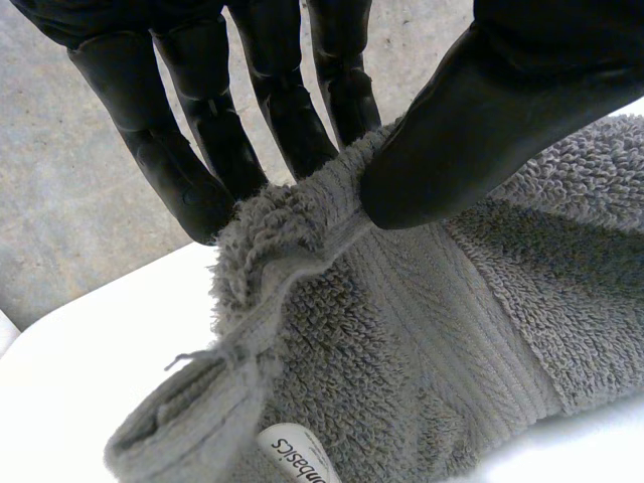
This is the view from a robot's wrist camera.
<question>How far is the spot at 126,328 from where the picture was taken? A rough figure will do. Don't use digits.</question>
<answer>four hundred twenty-two millimetres</answer>
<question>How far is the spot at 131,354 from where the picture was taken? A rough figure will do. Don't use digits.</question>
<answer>three hundred sixty-seven millimetres</answer>
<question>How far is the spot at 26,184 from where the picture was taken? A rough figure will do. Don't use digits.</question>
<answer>five hundred twelve millimetres</answer>
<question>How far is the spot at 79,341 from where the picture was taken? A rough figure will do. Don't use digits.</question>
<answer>four hundred thirty-six millimetres</answer>
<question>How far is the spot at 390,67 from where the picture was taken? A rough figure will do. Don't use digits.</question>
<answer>six hundred sixteen millimetres</answer>
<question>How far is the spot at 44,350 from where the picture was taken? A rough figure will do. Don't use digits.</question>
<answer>four hundred fifty-one millimetres</answer>
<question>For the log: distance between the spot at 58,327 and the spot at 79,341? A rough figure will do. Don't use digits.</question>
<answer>ninety-four millimetres</answer>
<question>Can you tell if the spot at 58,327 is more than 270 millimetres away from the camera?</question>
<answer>yes</answer>
